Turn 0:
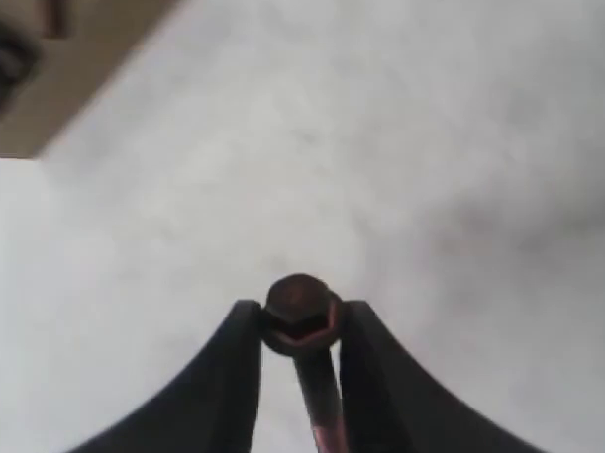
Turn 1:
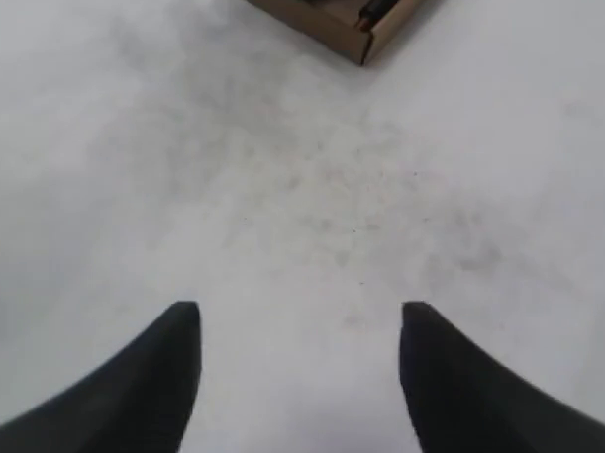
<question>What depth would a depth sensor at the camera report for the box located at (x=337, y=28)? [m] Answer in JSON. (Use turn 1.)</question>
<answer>{"answer_m": 0.373}</answer>
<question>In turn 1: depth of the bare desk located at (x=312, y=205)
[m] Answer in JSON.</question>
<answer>{"answer_m": 0.349}</answer>
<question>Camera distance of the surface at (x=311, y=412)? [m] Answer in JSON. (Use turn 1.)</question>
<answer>{"answer_m": 0.297}</answer>
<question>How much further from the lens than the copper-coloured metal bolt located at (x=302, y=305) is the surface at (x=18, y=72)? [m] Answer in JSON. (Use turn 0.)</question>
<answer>{"answer_m": 0.173}</answer>
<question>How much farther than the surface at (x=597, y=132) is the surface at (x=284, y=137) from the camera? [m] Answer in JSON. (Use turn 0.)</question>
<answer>{"answer_m": 0.059}</answer>
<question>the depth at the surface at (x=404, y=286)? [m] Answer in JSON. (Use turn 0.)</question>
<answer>{"answer_m": 0.184}</answer>
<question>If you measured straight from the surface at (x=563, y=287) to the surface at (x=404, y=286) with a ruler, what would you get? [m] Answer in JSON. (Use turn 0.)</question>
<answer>{"answer_m": 0.052}</answer>
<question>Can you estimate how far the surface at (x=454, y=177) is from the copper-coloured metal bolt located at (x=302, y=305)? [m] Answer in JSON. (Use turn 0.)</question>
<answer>{"answer_m": 0.086}</answer>
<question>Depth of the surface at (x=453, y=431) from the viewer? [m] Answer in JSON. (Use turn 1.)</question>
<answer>{"answer_m": 0.088}</answer>
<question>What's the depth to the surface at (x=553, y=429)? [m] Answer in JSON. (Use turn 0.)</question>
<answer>{"answer_m": 0.161}</answer>
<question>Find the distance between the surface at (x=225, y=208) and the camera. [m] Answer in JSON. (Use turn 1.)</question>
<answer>{"answer_m": 0.346}</answer>
